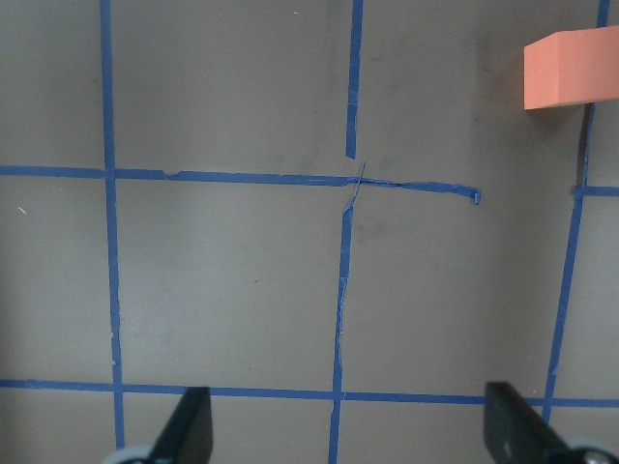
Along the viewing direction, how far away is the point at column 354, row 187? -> 46.1 cm
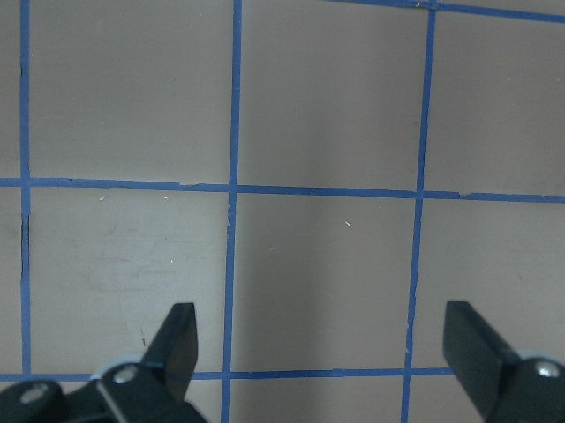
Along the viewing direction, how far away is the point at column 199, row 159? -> 50.2 cm
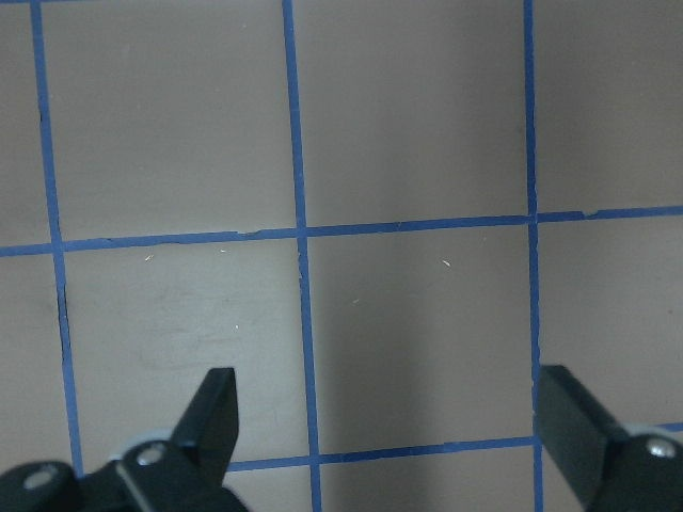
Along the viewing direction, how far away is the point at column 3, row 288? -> 49.0 cm
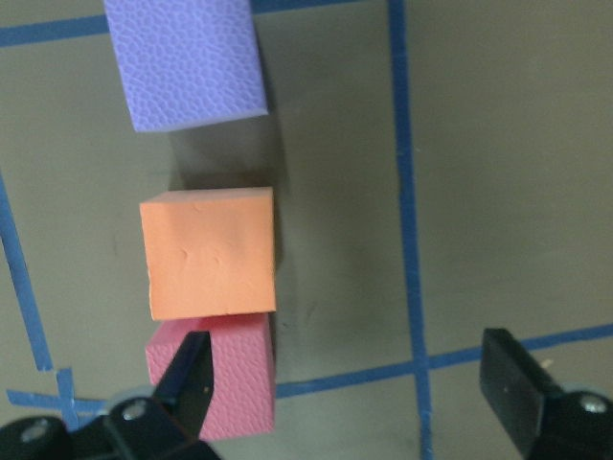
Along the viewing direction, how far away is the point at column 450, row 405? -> 31.4 cm
